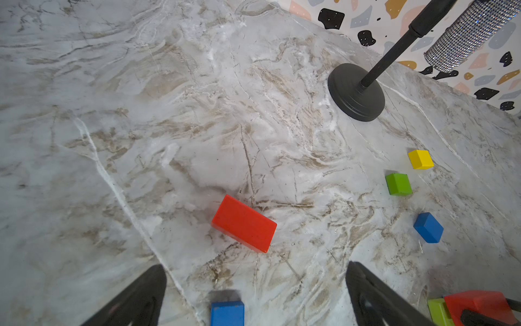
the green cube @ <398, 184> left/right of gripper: right
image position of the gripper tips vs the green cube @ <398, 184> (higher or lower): lower
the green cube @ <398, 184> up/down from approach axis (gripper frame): 5 cm down
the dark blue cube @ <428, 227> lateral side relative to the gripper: right
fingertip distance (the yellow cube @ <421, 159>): 37 cm
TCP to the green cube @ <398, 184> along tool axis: 18 cm
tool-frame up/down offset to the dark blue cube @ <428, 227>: 10 cm down
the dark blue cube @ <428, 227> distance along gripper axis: 14 cm
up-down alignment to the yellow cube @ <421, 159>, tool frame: 4 cm down
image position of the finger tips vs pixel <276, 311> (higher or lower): higher
